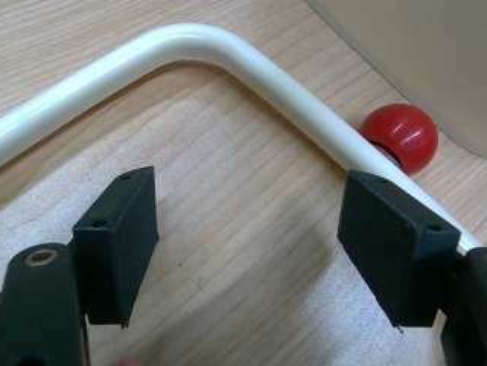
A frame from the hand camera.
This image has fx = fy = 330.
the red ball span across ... 2.3 centimetres.
